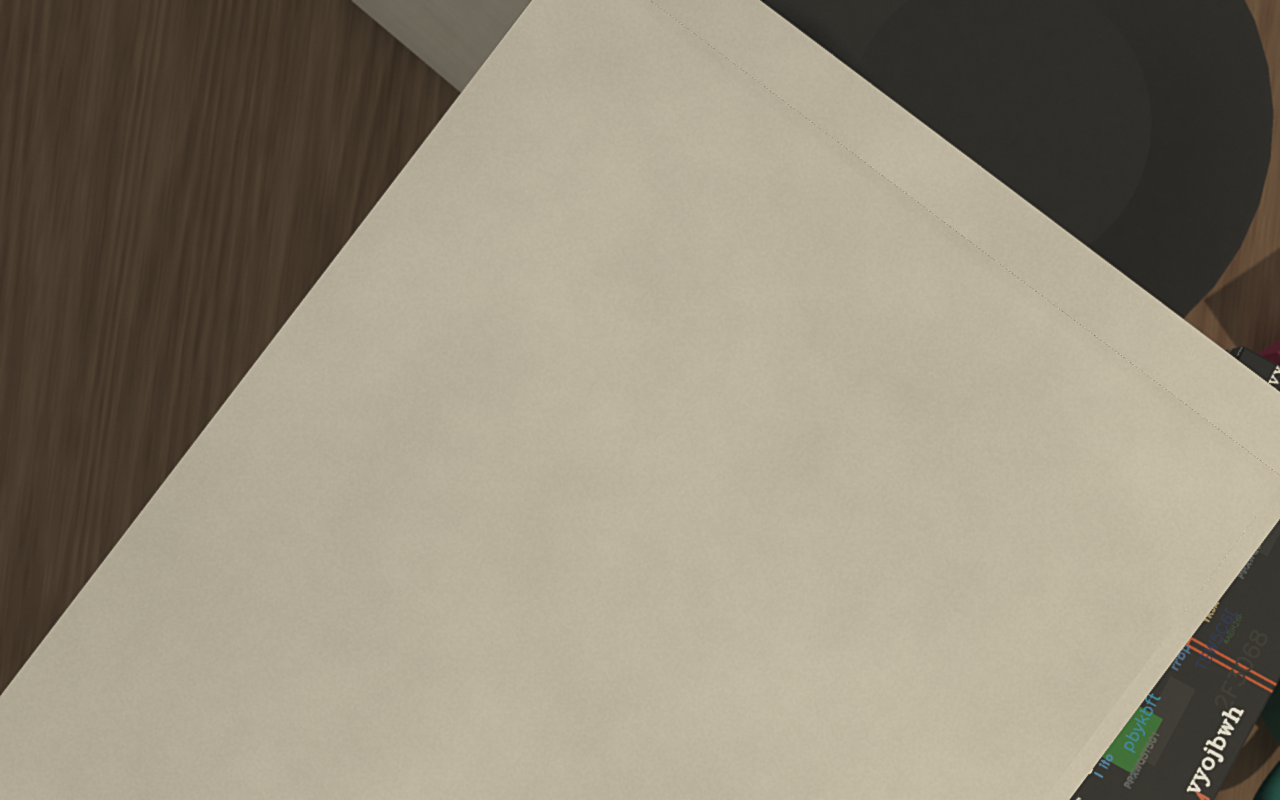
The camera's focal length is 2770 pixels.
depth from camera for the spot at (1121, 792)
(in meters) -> ~0.870 m
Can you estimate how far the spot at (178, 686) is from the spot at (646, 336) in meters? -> ~0.115 m
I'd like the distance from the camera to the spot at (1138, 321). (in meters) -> ~0.548 m
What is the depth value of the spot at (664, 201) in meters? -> ~0.549 m
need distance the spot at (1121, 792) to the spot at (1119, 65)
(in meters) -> ~0.408 m
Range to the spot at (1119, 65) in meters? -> ~1.175 m
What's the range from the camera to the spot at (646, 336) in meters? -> ~0.548 m
